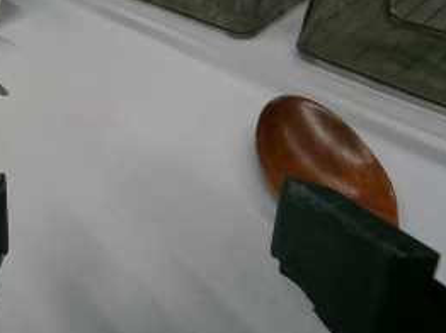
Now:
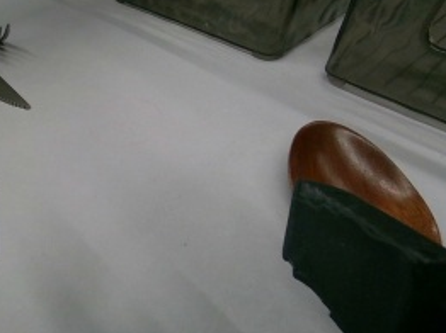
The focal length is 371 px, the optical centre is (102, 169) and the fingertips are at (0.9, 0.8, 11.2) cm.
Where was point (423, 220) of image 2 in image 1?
[381, 186]
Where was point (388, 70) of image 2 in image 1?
[357, 45]
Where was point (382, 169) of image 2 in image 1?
[345, 139]
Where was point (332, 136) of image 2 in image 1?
[298, 110]
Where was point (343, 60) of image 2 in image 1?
[313, 36]
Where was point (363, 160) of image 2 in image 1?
[327, 132]
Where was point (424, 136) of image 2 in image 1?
[389, 107]
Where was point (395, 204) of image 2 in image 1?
[357, 173]
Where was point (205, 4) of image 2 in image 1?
out of view
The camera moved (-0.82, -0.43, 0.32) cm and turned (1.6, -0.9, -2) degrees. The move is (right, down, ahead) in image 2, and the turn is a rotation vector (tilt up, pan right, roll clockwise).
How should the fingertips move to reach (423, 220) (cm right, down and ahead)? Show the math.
Same point in image 1: (381, 186)
Lens distortion: small
With the camera's turn undone = (381, 186) rotated by (-1.6, 0.9, 2) degrees = (390, 207)
Parallax in x = 390 − 423 = -33 px
Pixels from centre = 390 − 102 = 288 px
Depth = (focal length × move right − pixels from centre × move ahead) ÷ parallax = (371 × (-0.82) − 288 × 0.32) ÷ (-33) = (-304.22 − 92.16) ÷ (-33) = -396.38 ÷ (-33) = 12.0 cm
Right of the camera = (x − centre x) × depth ÷ focal length = (423 − 102) × 12.0 ÷ 371 = 10.4 cm
Down from the camera = (y − centre y) × depth ÷ focal length = (220 − 169) × 12.0 ÷ 371 = 1.6 cm
Offset = (right, down, depth) − fingertips = (10.4, 1.6, 12.0) − (0.9, 0.8, 11.2) = (9.5, 0.8, 0.8) cm
Between the fingers? no
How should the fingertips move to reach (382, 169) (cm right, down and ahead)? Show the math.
Same point in image 1: (345, 139)
Lens distortion: small
With the camera's turn undone = (345, 139) rotated by (-1.6, 0.9, 2) degrees = (354, 158)
Parallax in x = 354 − 382 = -28 px
Pixels from centre = 354 − 102 = 252 px
Depth = (focal length × move right − pixels from centre × move ahead) ÷ parallax = (371 × (-0.82) − 252 × 0.32) ÷ (-28) = (-304.22 − 80.64) ÷ (-28) = -384.86 ÷ (-28) = 13.7 cm
Right of the camera = (x − centre x) × depth ÷ focal length = (382 − 102) × 13.7 ÷ 371 = 10.3 cm
Down from the camera = (y − centre y) × depth ÷ focal length = (169 − 169) × 13.7 ÷ 371 = 0.0 cm
Offset = (right, down, depth) − fingertips = (10.3, 0.0, 13.7) − (0.9, 0.8, 11.2) = (9.4, -0.8, 2.5) cm
Between the fingers? no
